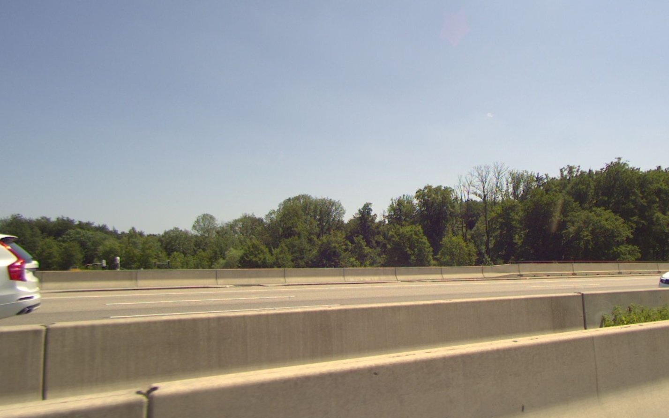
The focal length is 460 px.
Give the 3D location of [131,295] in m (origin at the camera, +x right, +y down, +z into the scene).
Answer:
(-3.66, 1.53, 8.65)

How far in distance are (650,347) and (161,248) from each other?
8222mm

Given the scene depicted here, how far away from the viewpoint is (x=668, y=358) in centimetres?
363

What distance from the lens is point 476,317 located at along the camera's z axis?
510cm

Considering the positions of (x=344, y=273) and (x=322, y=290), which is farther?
(x=344, y=273)

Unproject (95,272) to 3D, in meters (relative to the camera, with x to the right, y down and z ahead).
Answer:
(-4.16, 1.09, 8.39)

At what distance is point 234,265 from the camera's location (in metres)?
23.5

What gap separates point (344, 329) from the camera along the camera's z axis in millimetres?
4362

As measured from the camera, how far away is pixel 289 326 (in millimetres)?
4127

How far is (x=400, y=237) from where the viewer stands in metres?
78.8

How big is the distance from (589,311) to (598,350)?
321cm

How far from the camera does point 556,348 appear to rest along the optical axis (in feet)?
10.00

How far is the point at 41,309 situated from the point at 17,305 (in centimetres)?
33

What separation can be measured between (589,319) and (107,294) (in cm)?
787

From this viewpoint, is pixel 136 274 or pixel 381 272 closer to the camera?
pixel 136 274

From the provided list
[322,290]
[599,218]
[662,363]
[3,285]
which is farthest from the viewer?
[599,218]

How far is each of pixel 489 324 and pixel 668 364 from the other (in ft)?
6.08

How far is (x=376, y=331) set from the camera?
4512 millimetres

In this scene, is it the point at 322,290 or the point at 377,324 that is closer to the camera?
the point at 377,324

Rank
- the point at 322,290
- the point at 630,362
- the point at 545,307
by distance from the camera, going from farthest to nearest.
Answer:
the point at 322,290
the point at 545,307
the point at 630,362

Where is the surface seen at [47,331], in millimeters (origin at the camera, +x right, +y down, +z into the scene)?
(-5020, 2074, 8418)

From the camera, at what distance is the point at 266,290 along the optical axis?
695 inches

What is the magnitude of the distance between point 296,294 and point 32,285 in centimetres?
912
